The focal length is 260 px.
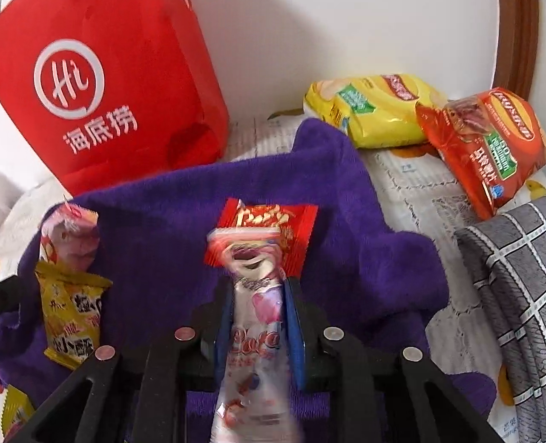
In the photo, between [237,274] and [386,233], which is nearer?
[237,274]

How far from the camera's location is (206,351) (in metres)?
0.074

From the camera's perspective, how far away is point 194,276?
0.588ft

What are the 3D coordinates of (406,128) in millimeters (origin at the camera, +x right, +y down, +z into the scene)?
(132, -90, 223)

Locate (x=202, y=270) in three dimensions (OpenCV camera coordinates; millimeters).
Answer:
(-51, 36, 182)

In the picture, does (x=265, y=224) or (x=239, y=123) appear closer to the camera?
(x=265, y=224)

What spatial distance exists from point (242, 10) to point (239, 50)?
0.055 m

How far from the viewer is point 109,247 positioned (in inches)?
8.32

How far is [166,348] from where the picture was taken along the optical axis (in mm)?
69

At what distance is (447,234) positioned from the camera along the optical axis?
0.551 ft

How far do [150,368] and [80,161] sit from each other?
10.77 inches

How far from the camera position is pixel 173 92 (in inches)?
7.74

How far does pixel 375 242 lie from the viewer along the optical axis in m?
0.140

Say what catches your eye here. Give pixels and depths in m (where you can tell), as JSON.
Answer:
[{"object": "red packet", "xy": [269, 221]}, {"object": "grey checked cushion", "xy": [541, 310]}, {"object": "yellow chip bag", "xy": [372, 115], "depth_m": 0.216}, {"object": "orange chip bag", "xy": [487, 144]}]

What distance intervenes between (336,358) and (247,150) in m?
0.256

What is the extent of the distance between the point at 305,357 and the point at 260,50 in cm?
32.3

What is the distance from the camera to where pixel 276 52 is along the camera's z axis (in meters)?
0.278

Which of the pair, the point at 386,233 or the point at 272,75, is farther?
the point at 272,75
